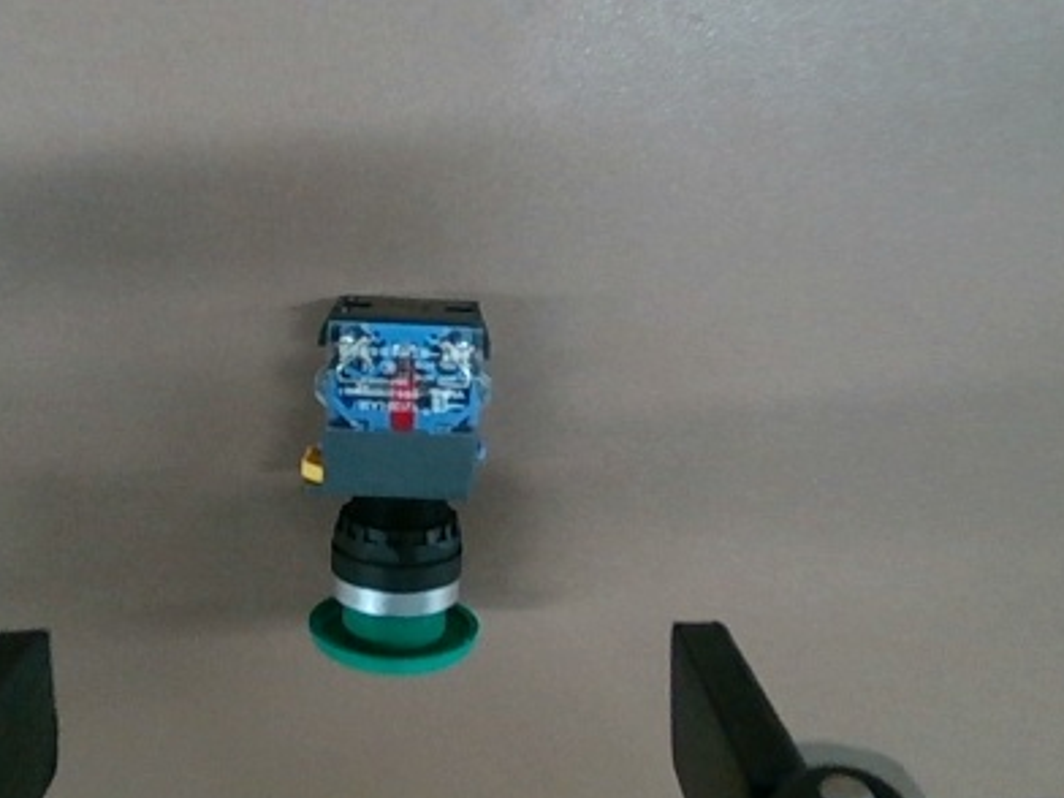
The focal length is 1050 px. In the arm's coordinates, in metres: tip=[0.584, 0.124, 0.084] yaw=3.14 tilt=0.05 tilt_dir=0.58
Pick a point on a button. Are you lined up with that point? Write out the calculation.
Button: pixel (400, 435)
Spot straight below the gripper: (389, 508)
Error right in the picture ≈ 0.003 m
Error up in the picture ≈ 0.017 m
Picture right, in the arm's axes = (cos(yaw), sin(yaw)) = (cos(3.14), sin(3.14)) = (-1.000, 0.002)
Picture up, in the arm's axes = (-sin(yaw), cos(yaw)) = (-0.002, -1.000)
Move = error right * picture right + error up * picture up = 0.003 * (-1.000, 0.002) + 0.017 * (-0.002, -1.000) = (-0.003, -0.017) m
Target = tip + move = (0.584, 0.124) + (-0.003, -0.017) = (0.581, 0.107) m
Length of the move = sqrt((-0.003)^2 + (-0.017)^2) = 0.017 m
Lined up (within 0.02 m)? 0.017 < 0.02, so yes
